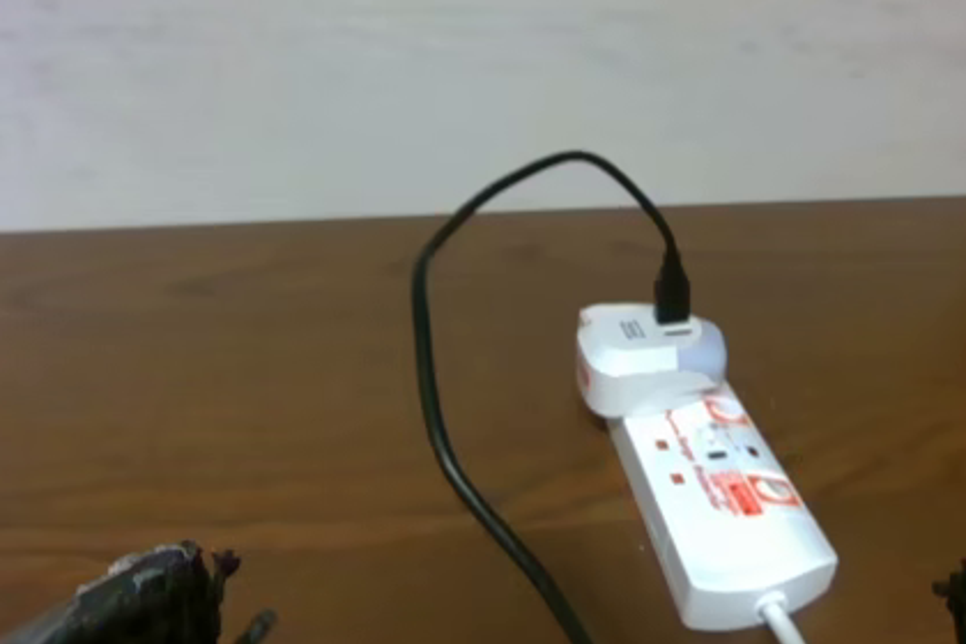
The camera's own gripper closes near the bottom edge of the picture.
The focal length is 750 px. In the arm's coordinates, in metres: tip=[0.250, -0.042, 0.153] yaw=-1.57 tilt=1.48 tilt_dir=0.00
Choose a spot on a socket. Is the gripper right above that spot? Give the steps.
Socket: pixel (721, 484)
Where the gripper would land: below the picture
Error right in the picture ≈ 0.062 m
Error up in the picture ≈ 0.180 m
Picture right, in the arm's axes = (cos(yaw), sin(yaw)) = (cos(-1.57), sin(-1.57)) = (0.001, -1.000)
Picture up, in the arm's axes = (-sin(yaw), cos(yaw)) = (1.000, 0.001)
Move = error right * picture right + error up * picture up = 0.062 * (0.001, -1.000) + 0.180 * (1.000, 0.001) = (0.180, -0.062) m
Goal = tip + move = (0.250, -0.042) + (0.180, -0.062) = (0.430, -0.104) m
Distance to move = sqrt(0.180^2 + (-0.062)^2) = 0.190 m
Lined up (within 0.02 m)? 0.190 >= 0.02, so no
